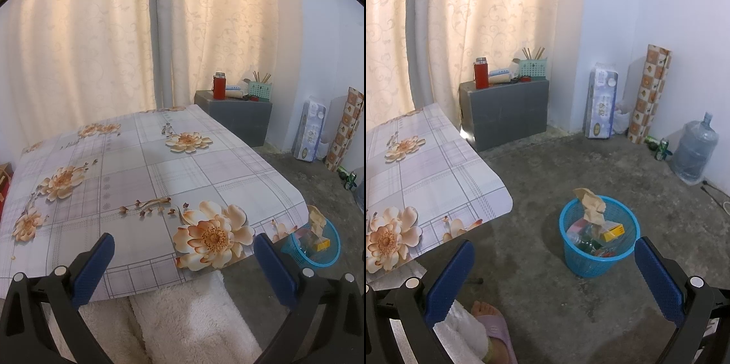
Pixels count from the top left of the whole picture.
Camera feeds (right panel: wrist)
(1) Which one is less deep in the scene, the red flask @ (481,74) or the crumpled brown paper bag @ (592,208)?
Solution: The crumpled brown paper bag
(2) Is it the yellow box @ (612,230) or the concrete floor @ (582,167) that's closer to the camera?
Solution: The yellow box
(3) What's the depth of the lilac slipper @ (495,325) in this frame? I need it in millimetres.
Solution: 442 mm
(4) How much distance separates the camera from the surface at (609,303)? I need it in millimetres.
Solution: 558 mm
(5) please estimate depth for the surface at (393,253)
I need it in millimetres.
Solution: 184 mm
